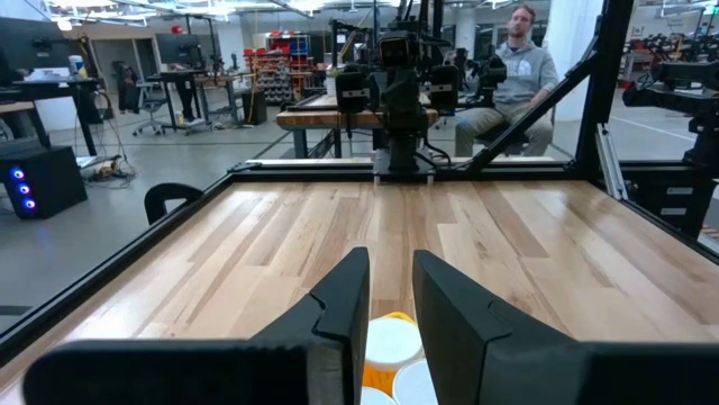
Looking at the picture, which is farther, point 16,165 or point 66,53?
point 66,53

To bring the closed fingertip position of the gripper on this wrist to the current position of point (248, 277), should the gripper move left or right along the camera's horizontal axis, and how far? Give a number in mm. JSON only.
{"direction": "left", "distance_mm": 150}

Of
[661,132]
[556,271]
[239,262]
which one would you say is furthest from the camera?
[661,132]

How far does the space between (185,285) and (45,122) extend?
178.54 inches

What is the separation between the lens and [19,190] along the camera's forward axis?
2.804m

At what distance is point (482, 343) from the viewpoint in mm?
65

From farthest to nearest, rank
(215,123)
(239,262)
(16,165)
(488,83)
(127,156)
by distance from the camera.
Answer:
1. (215,123)
2. (127,156)
3. (16,165)
4. (488,83)
5. (239,262)

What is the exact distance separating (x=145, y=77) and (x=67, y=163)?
91.01 inches

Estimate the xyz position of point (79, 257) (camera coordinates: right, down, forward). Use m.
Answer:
(-1.790, 0.323, 2.283)

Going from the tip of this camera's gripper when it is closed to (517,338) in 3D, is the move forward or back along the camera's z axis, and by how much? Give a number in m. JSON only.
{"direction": "back", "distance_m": 0.050}

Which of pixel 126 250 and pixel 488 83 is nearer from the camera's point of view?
pixel 126 250

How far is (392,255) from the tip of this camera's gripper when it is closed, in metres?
0.377

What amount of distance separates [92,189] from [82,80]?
1093 millimetres

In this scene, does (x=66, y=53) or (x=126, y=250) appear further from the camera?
(x=66, y=53)

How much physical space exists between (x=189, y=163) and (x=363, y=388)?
4.032 m

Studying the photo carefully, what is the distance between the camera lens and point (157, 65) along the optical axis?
15.977 ft

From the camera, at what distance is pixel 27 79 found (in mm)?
3291

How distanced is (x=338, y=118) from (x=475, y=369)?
1.724m

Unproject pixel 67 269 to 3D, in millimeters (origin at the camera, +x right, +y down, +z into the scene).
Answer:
(-1750, 378, 2147)

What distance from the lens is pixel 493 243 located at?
50.4 centimetres

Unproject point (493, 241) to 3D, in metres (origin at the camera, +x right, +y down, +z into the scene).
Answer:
(0.184, 0.049, 0.507)

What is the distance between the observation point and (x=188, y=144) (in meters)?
4.625

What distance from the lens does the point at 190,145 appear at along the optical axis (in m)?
4.549

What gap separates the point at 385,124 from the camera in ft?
2.346

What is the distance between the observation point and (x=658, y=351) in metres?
0.036

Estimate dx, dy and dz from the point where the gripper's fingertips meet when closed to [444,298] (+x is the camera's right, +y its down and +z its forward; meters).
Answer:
(0.009, 0.002, -0.027)

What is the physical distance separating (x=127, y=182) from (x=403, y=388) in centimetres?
414.8
